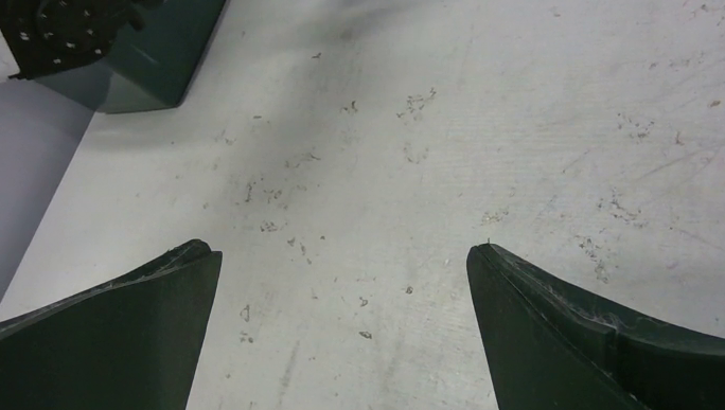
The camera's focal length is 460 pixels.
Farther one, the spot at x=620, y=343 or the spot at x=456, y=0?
spot at x=456, y=0
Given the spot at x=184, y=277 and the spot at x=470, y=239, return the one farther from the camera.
spot at x=470, y=239
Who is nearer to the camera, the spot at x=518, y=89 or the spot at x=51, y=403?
spot at x=51, y=403
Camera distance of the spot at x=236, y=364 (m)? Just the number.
0.380
